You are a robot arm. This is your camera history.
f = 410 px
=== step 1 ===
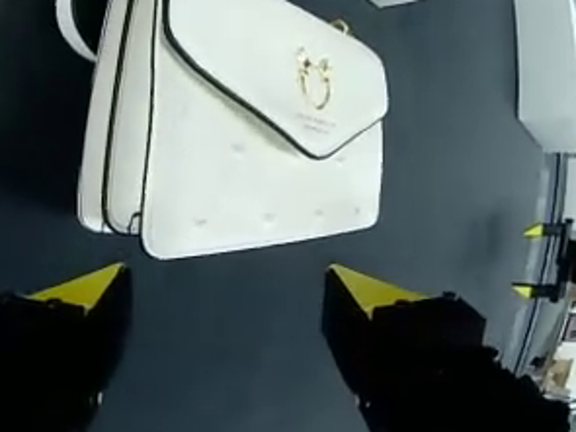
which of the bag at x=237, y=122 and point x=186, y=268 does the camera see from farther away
point x=186, y=268

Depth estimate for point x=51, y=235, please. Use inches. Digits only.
7.9

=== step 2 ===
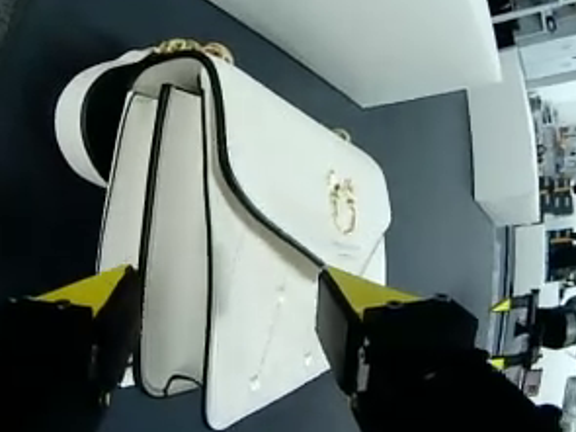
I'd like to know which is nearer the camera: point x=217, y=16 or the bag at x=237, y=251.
bag at x=237, y=251

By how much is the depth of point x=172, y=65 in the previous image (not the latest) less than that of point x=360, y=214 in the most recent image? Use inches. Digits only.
3.4

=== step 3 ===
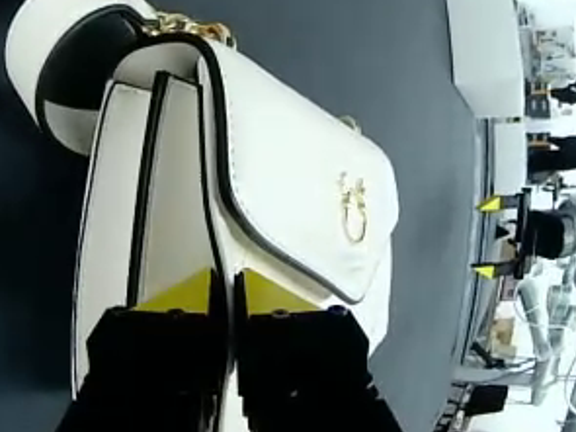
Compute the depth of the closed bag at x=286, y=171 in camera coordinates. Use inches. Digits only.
5.1

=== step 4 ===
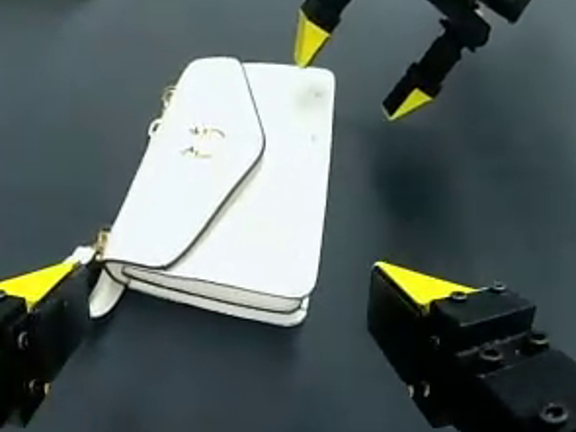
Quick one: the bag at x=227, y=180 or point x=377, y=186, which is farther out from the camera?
point x=377, y=186

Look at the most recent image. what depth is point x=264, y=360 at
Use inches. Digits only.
10.8

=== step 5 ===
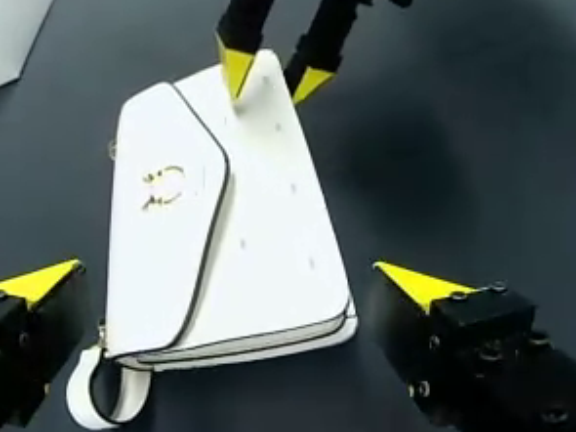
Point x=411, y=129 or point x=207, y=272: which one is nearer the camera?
point x=207, y=272

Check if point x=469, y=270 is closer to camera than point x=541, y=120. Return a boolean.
True

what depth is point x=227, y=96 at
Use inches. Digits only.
11.1

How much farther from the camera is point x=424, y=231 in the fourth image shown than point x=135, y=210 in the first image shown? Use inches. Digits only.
6.8

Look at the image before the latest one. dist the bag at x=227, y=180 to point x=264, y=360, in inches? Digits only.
5.0

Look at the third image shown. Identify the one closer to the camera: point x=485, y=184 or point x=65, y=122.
point x=65, y=122

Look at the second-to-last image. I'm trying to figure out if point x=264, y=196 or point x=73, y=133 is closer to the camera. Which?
point x=264, y=196

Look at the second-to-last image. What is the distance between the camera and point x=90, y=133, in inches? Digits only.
13.9

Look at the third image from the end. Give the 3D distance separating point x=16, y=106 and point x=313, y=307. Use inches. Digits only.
4.6

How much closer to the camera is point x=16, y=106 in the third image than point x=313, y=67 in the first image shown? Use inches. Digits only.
3.7

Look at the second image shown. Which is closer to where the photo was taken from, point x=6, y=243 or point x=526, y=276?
point x=6, y=243

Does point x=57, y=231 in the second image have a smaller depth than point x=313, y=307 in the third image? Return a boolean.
False

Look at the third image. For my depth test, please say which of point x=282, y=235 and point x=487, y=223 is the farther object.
point x=487, y=223

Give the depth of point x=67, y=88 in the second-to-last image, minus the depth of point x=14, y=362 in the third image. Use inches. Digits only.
10.0

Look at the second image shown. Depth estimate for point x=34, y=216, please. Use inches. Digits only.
6.0

